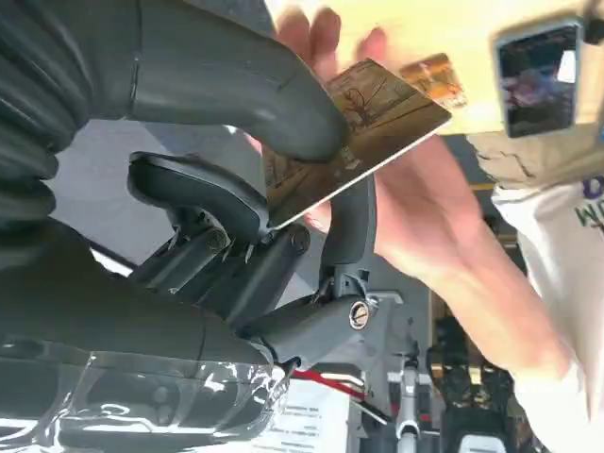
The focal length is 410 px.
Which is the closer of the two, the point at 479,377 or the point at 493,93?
the point at 493,93

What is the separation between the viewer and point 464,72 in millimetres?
446

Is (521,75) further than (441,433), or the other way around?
(441,433)

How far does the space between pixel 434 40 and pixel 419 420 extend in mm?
1929

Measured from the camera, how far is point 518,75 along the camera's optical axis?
42.6 centimetres

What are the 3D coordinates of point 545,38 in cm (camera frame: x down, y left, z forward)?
(-18.6, -24.0, 38.1)

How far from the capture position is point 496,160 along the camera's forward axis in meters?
0.736

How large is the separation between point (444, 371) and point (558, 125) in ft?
5.631

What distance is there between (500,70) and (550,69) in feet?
0.167

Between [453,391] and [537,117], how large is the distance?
1.734 metres

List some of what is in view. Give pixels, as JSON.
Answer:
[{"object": "gold patterned card", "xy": [358, 126]}]

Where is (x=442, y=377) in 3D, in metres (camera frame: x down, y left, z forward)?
(0.739, -0.683, 1.926)

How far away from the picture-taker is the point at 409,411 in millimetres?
1927

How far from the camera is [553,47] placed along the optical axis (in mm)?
389

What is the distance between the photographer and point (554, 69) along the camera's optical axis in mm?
410

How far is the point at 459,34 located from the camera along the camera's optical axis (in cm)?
40.5

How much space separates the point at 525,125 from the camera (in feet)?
1.598
